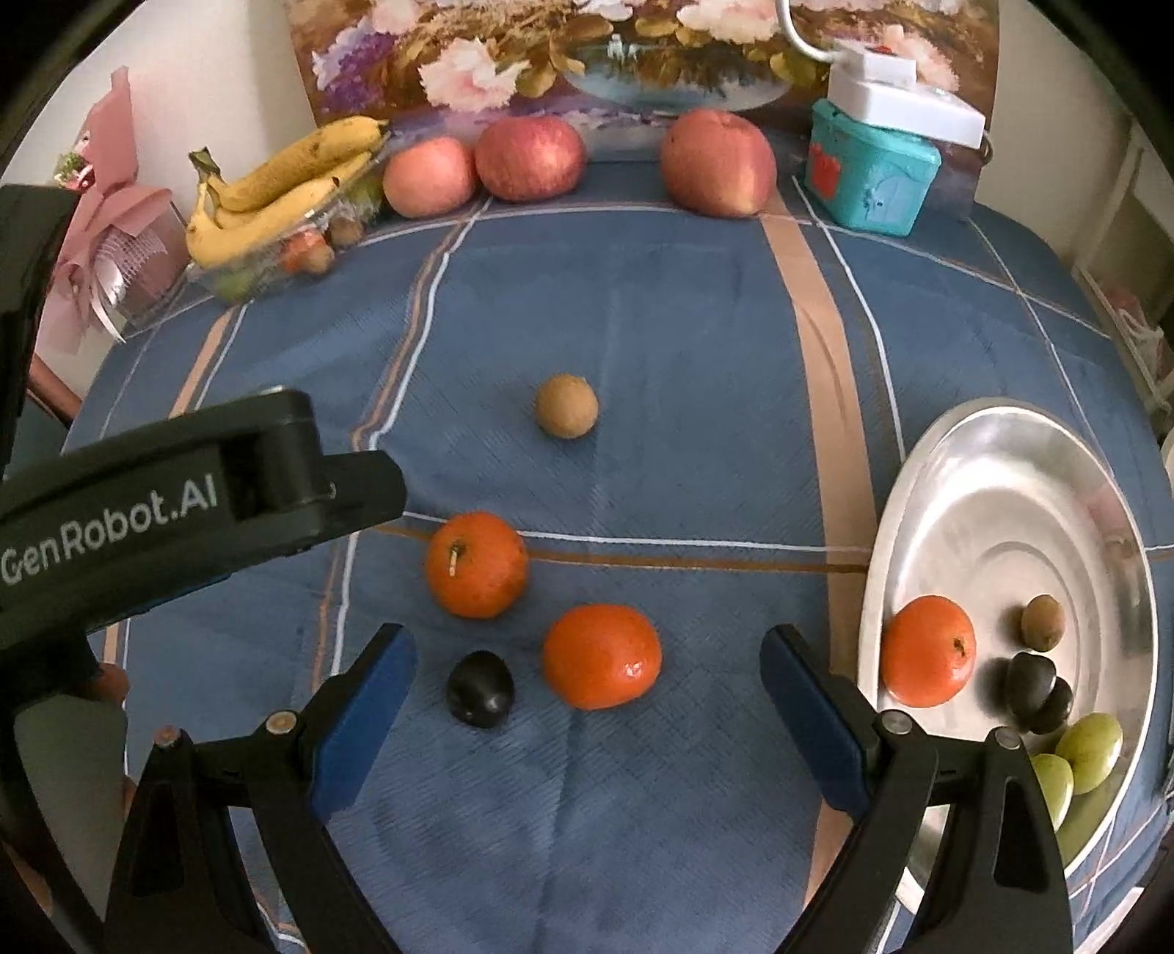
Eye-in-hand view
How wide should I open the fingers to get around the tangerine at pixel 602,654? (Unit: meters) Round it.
0.04 m

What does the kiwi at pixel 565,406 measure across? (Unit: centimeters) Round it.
3 cm

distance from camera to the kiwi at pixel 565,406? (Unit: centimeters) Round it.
18 cm

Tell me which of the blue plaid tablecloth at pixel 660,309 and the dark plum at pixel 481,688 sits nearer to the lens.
the dark plum

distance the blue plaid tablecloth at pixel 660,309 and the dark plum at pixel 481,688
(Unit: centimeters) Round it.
19 cm

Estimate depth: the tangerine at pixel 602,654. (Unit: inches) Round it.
5 in

